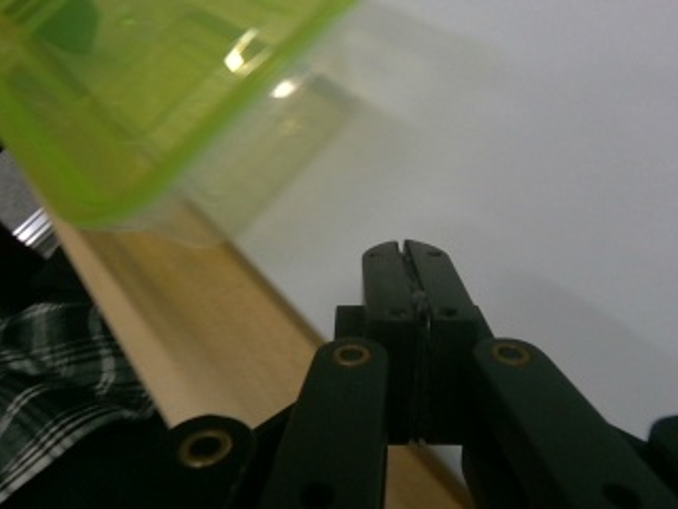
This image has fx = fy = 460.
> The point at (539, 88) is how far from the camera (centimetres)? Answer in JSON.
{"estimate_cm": 15.4}
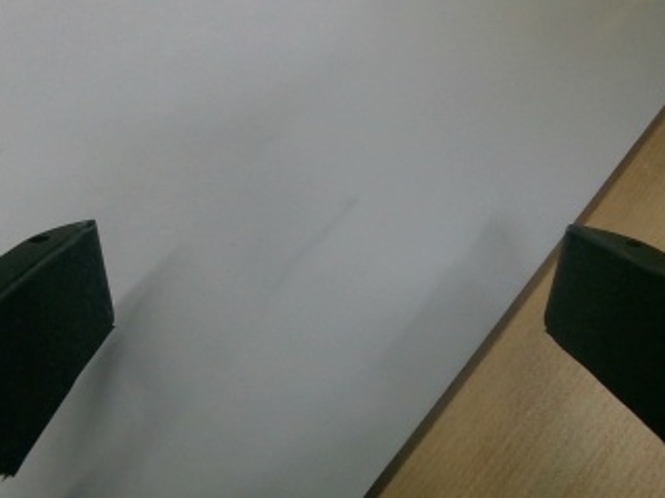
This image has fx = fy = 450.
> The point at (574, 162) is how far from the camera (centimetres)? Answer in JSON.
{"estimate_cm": 13.2}
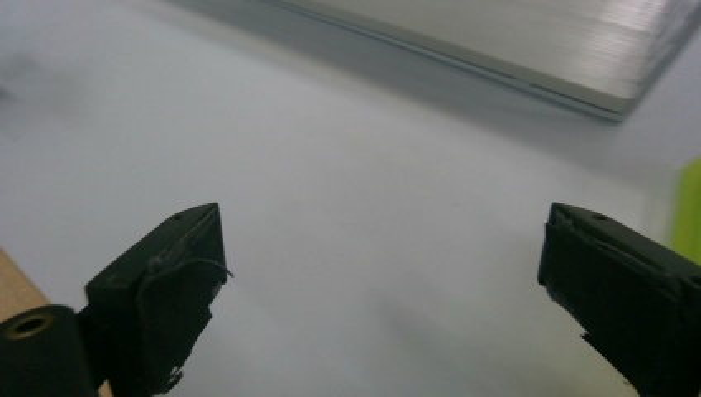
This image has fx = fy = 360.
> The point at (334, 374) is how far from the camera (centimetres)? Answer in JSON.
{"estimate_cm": 14.5}
